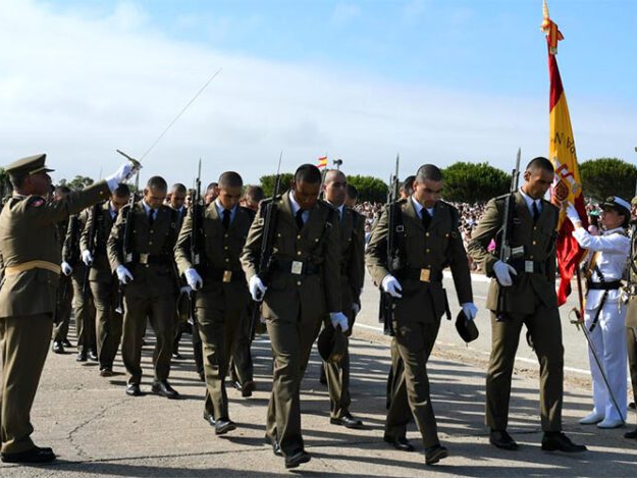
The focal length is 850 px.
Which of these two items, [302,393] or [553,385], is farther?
[302,393]

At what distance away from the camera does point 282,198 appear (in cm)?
655

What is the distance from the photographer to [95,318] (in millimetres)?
11103

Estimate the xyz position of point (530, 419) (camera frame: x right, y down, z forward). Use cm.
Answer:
(196, 167, 790)

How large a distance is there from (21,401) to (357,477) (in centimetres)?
247

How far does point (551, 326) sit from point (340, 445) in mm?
1926

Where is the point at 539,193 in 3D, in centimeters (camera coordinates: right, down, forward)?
(181, -38, 703)

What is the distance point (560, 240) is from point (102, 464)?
5.04 metres

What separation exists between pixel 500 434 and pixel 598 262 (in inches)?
85.0

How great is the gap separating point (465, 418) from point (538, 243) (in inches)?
75.8

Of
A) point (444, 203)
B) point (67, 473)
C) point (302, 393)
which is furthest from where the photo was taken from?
point (302, 393)

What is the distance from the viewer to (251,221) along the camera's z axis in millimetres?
7917

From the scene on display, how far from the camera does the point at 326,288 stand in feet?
21.5

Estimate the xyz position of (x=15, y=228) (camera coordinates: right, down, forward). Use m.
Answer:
(-2.23, -0.07, 6.27)

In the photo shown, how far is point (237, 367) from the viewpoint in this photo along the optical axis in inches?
339

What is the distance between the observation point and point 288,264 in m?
6.45

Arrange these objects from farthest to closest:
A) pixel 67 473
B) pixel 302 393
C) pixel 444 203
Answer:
pixel 302 393 > pixel 444 203 > pixel 67 473

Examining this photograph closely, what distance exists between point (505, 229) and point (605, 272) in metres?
1.56

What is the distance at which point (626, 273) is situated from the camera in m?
7.67

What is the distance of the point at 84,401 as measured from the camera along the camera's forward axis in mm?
8201

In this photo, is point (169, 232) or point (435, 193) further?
point (169, 232)

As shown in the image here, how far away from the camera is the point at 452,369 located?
415 inches

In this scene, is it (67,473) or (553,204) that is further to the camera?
(553,204)
